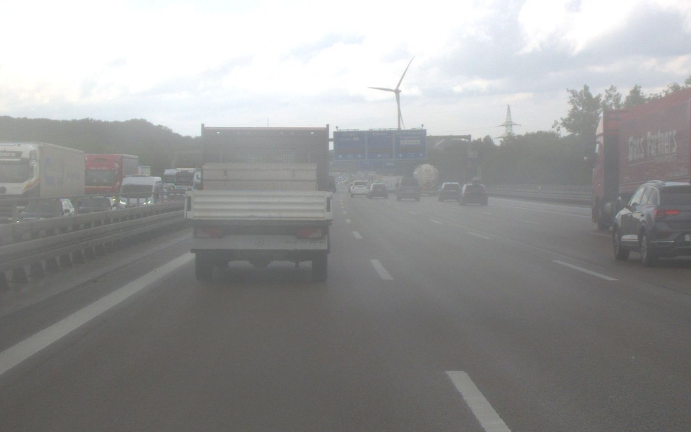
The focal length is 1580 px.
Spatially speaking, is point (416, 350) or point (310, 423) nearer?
point (310, 423)

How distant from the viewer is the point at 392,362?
12.9 m

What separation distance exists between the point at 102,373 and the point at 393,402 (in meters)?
2.57

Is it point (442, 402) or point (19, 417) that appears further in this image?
point (442, 402)

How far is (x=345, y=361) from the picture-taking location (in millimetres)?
12883

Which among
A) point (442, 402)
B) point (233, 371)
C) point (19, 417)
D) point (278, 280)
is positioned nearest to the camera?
point (19, 417)

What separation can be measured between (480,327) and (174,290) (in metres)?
5.98

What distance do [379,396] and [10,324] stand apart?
237 inches

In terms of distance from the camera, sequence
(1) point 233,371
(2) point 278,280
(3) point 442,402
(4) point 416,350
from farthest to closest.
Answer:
(2) point 278,280 → (4) point 416,350 → (1) point 233,371 → (3) point 442,402

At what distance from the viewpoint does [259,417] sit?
9749mm

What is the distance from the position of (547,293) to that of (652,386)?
29.9 ft

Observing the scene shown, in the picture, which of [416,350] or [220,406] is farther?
[416,350]

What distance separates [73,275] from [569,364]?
11.4 meters

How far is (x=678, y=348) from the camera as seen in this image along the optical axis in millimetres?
13989

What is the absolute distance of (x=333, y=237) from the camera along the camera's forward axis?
21005 millimetres

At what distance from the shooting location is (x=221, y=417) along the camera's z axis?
9873 millimetres

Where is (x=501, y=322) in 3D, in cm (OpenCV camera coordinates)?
(162, 110, 1639)

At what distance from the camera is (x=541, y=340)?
1465 cm

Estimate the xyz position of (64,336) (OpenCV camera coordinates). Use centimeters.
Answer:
(-261, 111, 1463)

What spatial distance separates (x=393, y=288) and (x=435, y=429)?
11.7 meters

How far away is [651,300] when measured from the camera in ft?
63.5

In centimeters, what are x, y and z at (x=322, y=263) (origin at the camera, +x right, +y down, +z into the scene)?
(-30, 64, 2107)

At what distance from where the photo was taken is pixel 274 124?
922 inches
